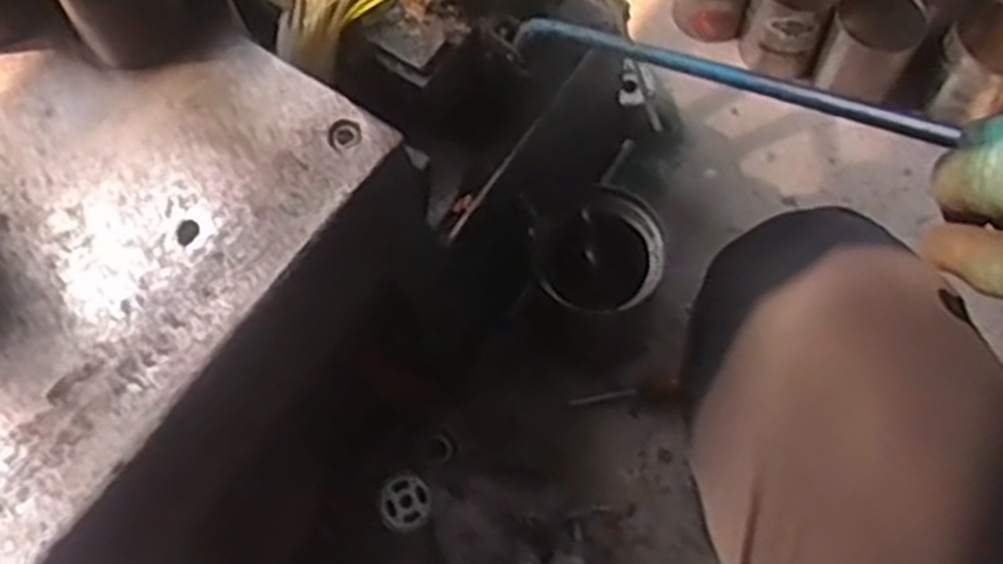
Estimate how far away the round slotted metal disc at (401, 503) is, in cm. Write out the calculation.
Edges: (405, 472), (405, 534)
True size ≈ 5.7 cm
Apparent size = 534 − 472 = 62 px
Focal length ≈ 990 px
Depth = focal length × true size / apparent size = 990 × 5.7 / 62 = 91.0 cm
